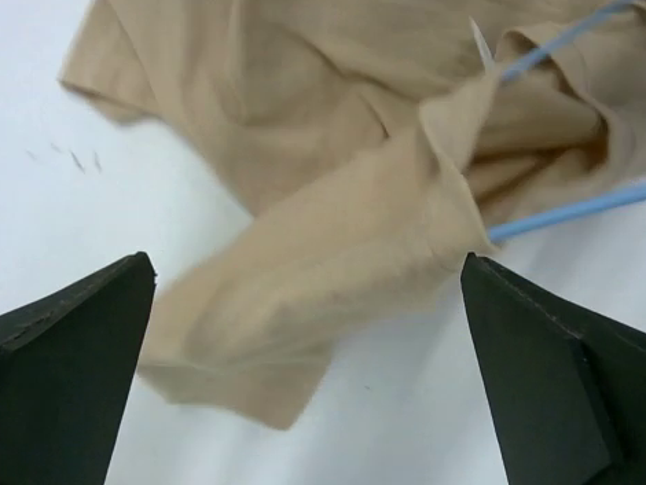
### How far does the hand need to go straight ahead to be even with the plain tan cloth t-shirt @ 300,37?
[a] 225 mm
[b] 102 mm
a

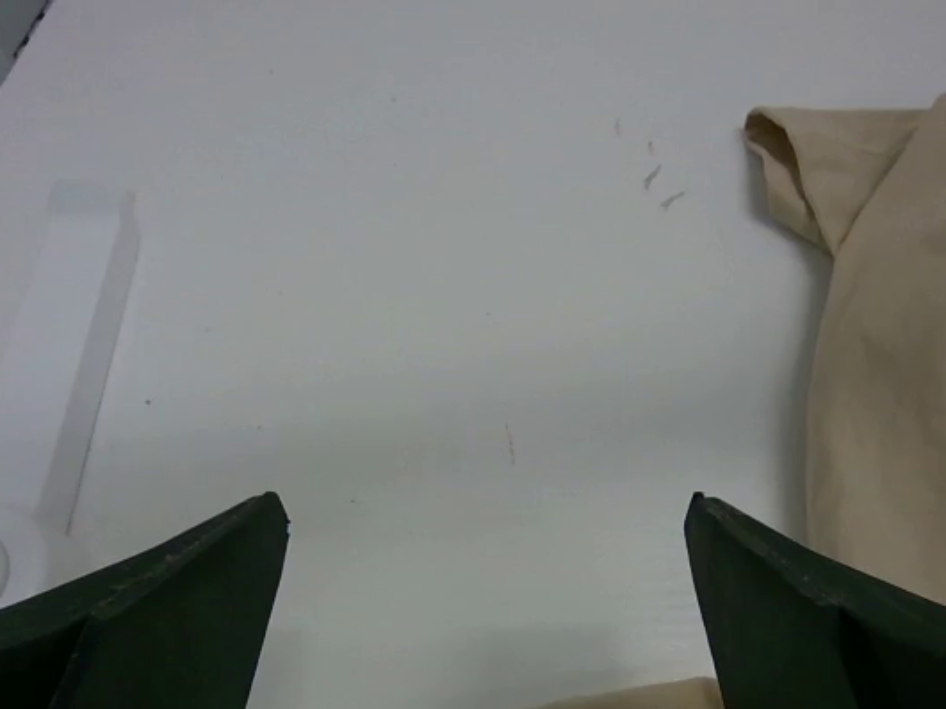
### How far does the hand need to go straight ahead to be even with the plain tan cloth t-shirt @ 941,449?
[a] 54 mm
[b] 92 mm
a

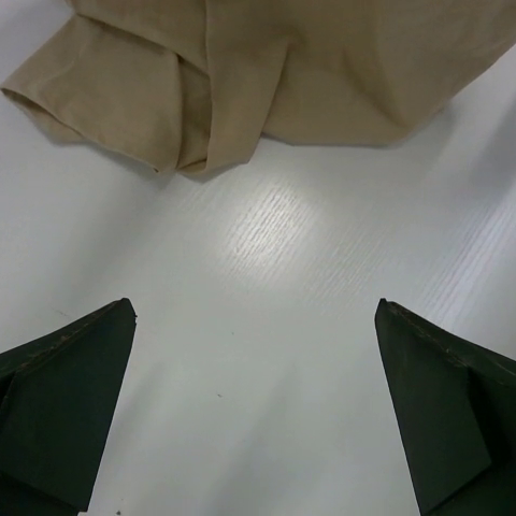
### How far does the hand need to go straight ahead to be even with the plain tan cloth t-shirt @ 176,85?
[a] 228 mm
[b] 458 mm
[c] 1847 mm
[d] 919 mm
a

